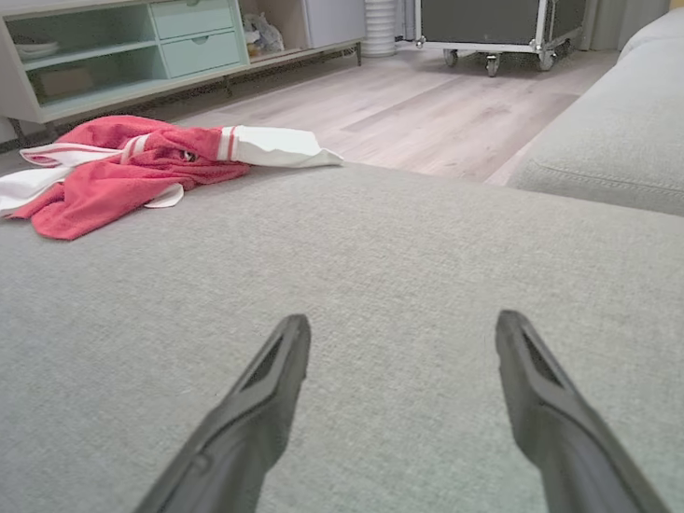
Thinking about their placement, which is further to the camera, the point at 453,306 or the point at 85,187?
the point at 85,187

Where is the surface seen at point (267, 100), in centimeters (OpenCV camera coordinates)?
(-36.9, -78.6, 244.2)

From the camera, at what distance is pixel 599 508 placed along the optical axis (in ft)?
0.194

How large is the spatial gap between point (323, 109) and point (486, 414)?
2159 millimetres

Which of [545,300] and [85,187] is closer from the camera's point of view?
[545,300]

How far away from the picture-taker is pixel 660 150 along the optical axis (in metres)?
0.499

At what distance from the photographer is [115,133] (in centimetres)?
47.9

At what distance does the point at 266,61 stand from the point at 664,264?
8.258 ft

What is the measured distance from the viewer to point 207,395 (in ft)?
0.722

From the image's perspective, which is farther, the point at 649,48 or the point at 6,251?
the point at 649,48

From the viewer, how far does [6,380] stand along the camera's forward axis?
0.846ft

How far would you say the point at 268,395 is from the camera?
0.082m

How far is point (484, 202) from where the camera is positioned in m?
0.372

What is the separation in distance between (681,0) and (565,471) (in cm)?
291.5

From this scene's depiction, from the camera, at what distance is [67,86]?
2084 millimetres

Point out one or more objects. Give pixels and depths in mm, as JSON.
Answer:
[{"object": "garment", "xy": [124, 164], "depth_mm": 434}]

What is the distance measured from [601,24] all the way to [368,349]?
144.45 inches

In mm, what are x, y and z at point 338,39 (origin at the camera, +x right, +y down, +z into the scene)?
(-15, -1289, 2851)
